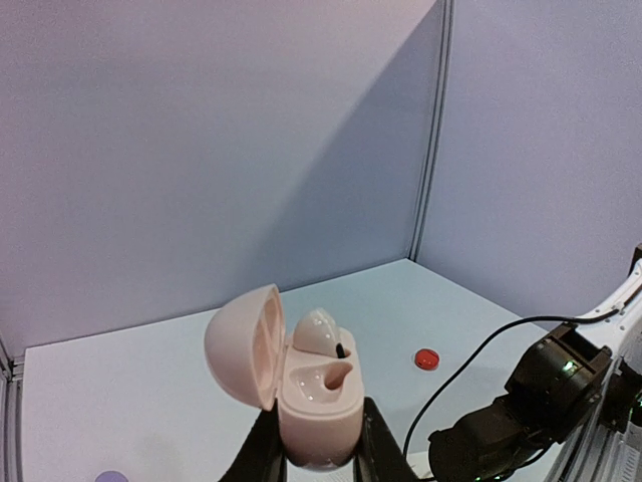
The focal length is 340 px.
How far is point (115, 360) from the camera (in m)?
0.52
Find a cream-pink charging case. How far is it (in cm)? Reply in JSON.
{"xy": [255, 364], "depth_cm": 7.2}
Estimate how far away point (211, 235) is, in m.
0.68
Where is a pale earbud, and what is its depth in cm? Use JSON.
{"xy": [315, 335], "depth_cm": 8.8}
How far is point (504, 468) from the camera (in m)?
0.22
